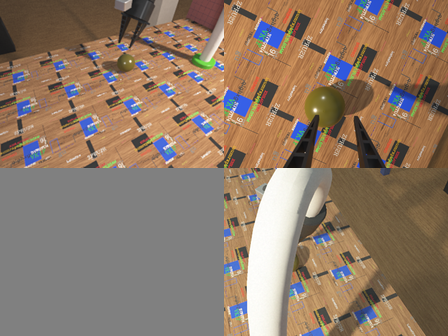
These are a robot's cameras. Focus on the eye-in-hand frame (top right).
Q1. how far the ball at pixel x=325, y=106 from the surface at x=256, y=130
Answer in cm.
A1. Roughly 17.0cm in a straight line.

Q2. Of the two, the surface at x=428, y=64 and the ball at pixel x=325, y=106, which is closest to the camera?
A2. The ball at pixel x=325, y=106, it seems.

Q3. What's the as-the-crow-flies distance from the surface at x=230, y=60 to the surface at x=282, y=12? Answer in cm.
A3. About 13.9cm, straight-line.

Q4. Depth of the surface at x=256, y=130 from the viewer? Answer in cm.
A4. I'd say 23.7cm.

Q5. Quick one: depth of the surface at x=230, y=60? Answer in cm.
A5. Depth: 23.3cm.

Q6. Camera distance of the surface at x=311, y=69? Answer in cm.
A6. Roughly 24.0cm from the viewpoint.

